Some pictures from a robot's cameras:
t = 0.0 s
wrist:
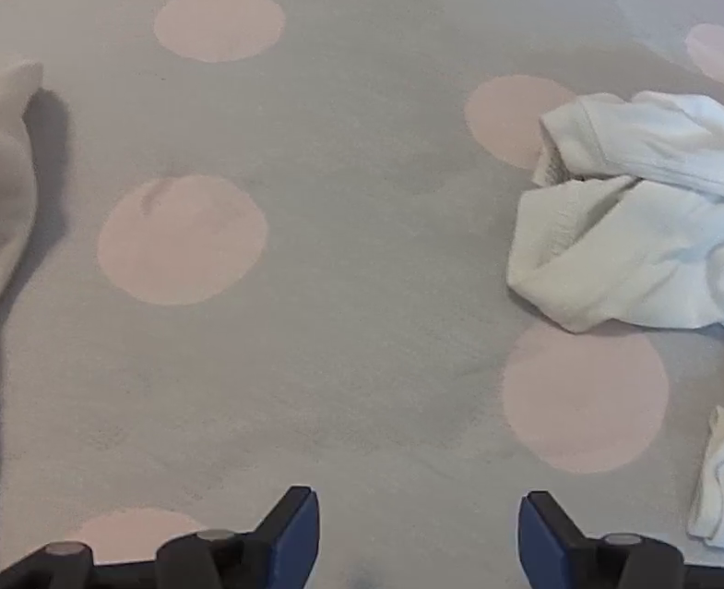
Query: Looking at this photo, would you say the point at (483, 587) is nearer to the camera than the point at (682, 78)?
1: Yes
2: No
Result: 1
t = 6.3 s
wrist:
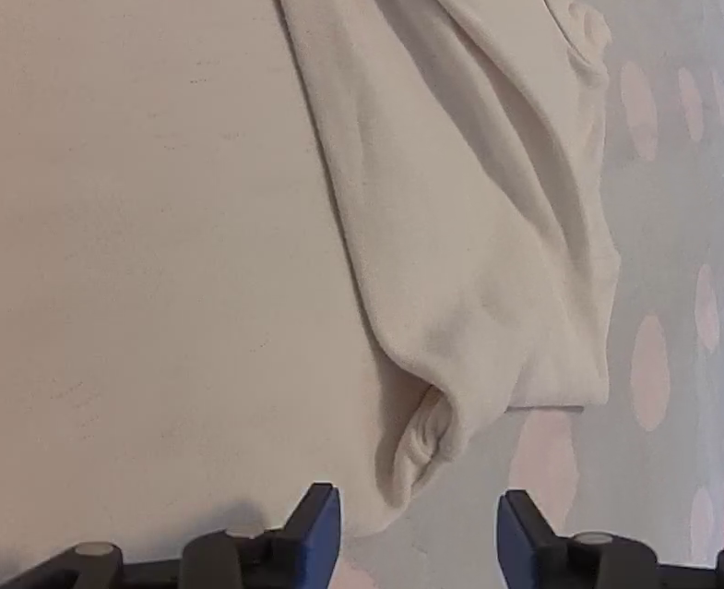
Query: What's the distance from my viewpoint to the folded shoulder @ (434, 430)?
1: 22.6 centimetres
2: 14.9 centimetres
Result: 1
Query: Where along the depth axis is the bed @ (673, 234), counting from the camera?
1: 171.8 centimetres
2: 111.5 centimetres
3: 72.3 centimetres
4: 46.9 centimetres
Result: 4
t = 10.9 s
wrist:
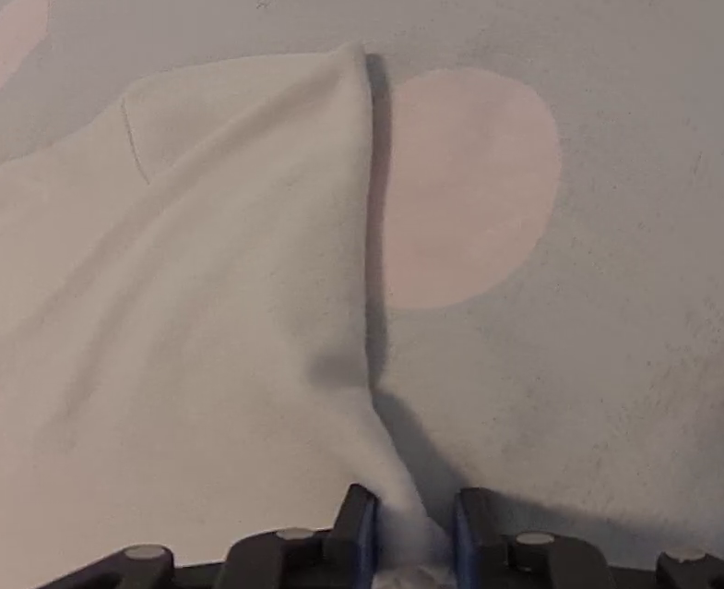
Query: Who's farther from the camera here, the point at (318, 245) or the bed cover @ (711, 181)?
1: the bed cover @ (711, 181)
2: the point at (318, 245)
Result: 2
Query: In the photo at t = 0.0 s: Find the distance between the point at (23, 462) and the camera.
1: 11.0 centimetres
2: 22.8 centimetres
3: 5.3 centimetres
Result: 2
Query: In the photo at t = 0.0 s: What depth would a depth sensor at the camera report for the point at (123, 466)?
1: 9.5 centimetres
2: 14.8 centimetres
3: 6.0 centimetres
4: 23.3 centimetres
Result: 4
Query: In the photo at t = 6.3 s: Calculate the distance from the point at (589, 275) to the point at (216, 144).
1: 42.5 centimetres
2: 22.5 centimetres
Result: 2
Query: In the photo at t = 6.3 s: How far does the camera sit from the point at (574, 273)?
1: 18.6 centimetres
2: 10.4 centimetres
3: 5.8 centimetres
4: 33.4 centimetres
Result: 4
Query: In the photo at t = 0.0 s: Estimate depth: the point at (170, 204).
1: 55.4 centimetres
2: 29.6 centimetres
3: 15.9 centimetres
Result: 2
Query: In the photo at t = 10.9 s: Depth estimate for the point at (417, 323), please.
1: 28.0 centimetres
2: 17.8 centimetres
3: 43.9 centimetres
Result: 2
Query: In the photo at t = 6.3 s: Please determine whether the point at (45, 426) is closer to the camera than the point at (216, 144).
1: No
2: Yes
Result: 2
